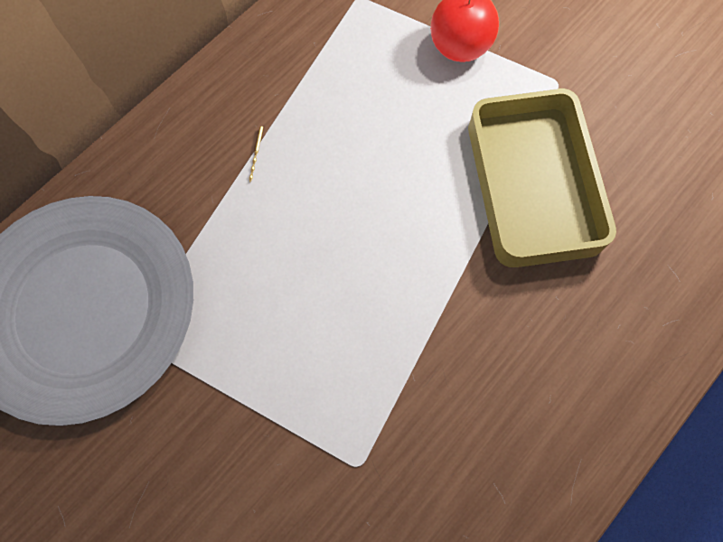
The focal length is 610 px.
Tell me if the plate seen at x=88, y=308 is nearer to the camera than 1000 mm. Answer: Yep.
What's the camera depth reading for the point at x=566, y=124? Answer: Seen from the camera, the point at x=566, y=124 lies at a depth of 681 mm.
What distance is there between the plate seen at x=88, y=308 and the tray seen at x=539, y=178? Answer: The 3D distance between the plate seen at x=88, y=308 and the tray seen at x=539, y=178 comes to 494 mm.
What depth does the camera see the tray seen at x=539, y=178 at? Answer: The distance between the camera and the tray seen at x=539, y=178 comes out to 661 mm.
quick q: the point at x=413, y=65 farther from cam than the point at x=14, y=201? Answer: Nope.
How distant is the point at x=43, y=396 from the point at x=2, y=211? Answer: Measured point to point, the point at x=2, y=211 and the point at x=43, y=396 are 488 mm apart.
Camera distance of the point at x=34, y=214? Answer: The point at x=34, y=214 is at a depth of 644 mm.
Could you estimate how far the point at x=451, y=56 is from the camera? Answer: The point at x=451, y=56 is at a depth of 684 mm.
